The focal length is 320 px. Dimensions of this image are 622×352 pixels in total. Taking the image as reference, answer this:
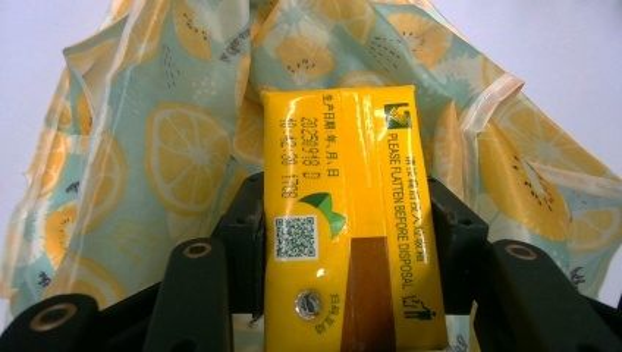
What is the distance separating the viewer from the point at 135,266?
10.7cm

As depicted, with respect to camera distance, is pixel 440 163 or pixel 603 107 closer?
pixel 440 163

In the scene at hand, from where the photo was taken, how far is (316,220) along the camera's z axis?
0.078 meters

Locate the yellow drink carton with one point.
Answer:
(352, 220)

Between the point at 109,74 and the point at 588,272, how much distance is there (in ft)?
0.673

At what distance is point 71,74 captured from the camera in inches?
6.67

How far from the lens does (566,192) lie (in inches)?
5.20

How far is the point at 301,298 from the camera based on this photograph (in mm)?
74

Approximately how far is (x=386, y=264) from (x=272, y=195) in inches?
1.28

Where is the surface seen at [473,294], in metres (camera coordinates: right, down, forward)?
(0.040, 0.029, 0.077)

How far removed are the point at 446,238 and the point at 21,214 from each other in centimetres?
22.0

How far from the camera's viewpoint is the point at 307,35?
14.8 centimetres

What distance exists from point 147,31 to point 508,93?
0.130 m

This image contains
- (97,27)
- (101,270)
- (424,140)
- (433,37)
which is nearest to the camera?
(101,270)

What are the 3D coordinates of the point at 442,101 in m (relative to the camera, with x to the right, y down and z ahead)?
(0.048, -0.027, 0.116)

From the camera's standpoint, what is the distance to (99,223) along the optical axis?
0.322ft

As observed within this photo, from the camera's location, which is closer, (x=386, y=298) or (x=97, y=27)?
(x=386, y=298)

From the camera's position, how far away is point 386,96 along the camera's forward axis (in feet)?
0.277
